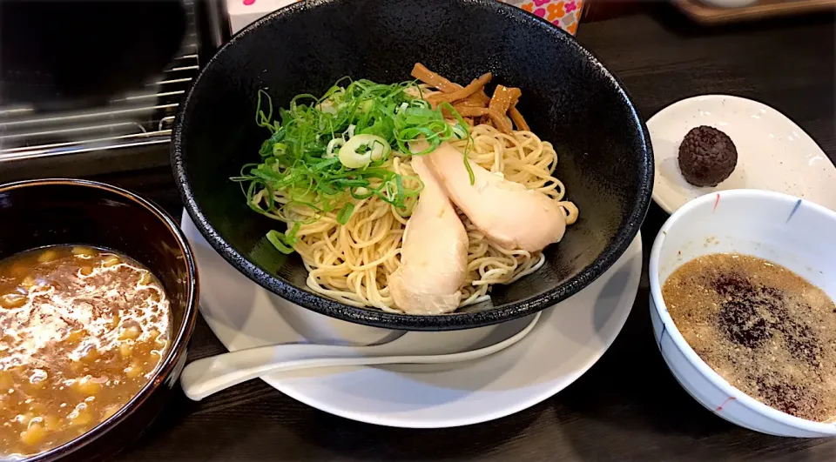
Input: Of the dark brown paste ball near 706,157 and the white ceramic spoon near 316,357, which lies nearer to the camera?
Output: the white ceramic spoon
Input: Figure out whether pixel 396,16 or the sliced chicken breast near 430,253 is nearer the camera.
Output: the sliced chicken breast near 430,253
Input: Estimate the distance from the camera to the white saucer near 420,384.
Output: roughly 41.0 centimeters
Input: how far apart pixel 32,266 and the white ceramic spoon near 316,357
Output: roughly 14.2 centimeters
Input: What's the spatial distance between the white saucer near 420,384 and pixel 57,39?
Output: roughly 27.3 centimeters
Input: What depth would a depth sensor at the camera report for the green garnish near 340,150?
Output: roughly 44.5 centimeters
Input: What's the as-the-crow-flies distance from the dark brown paste ball near 706,157 to pixel 396,16?
Output: roughly 19.8 centimeters
Input: If you measured straight from the sliced chicken breast near 430,253 to the green garnish near 340,150 with a ruler, what would you get?
Output: roughly 7.1 centimeters
